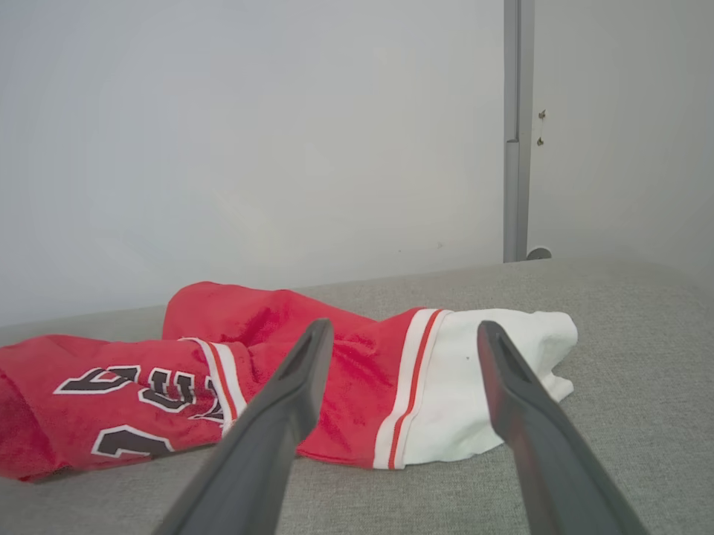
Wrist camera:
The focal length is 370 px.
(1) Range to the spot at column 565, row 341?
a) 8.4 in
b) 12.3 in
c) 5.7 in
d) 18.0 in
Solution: a
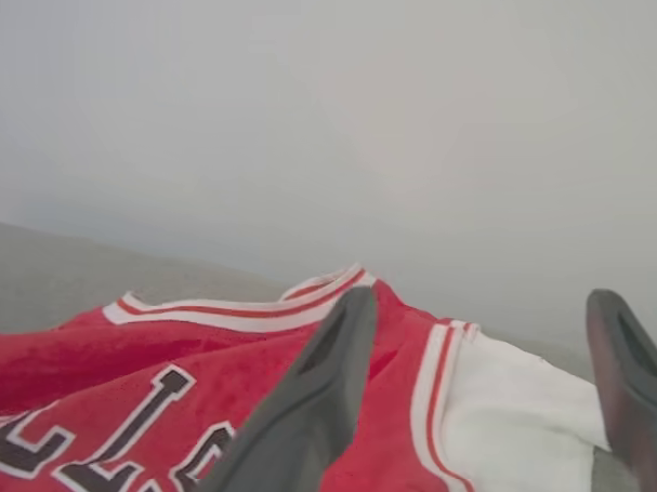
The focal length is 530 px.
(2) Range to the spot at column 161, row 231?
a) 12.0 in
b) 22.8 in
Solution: b
